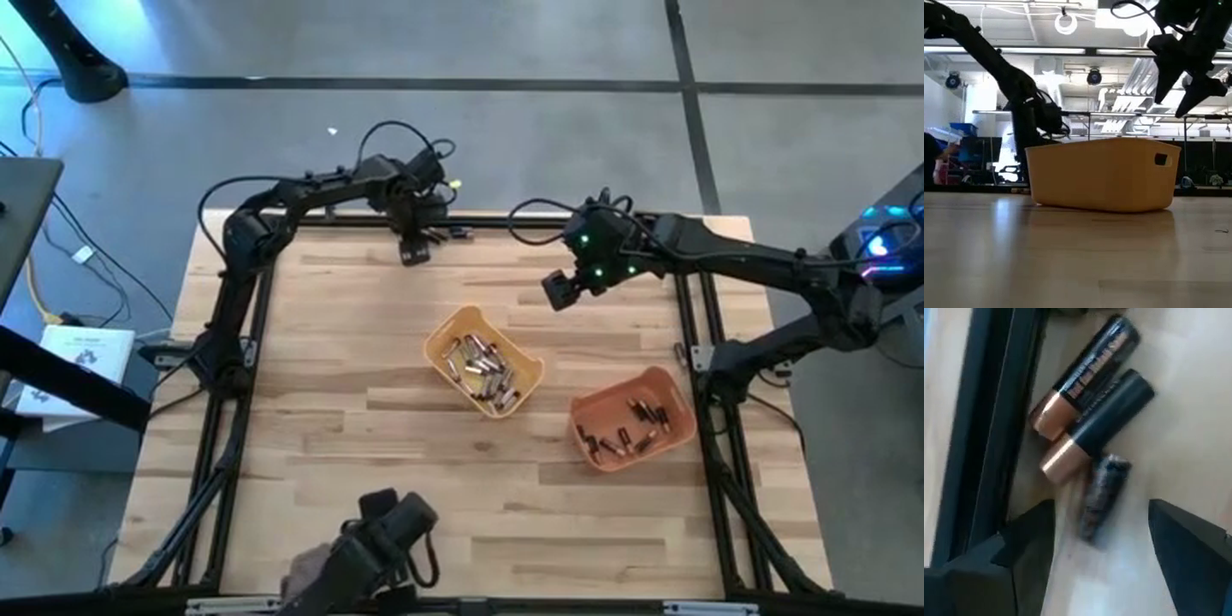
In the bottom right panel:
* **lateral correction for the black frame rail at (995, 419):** Left.
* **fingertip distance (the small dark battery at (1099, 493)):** 0.4 in.
